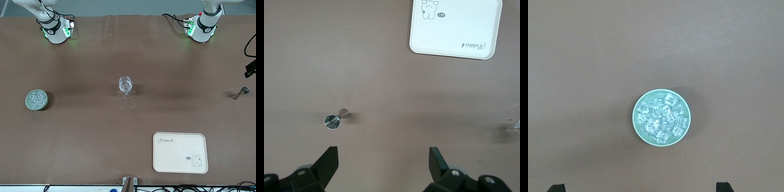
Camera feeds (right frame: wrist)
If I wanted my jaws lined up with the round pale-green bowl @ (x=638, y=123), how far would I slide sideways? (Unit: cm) 3.3 left
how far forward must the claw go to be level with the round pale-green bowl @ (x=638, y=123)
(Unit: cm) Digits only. 43.3
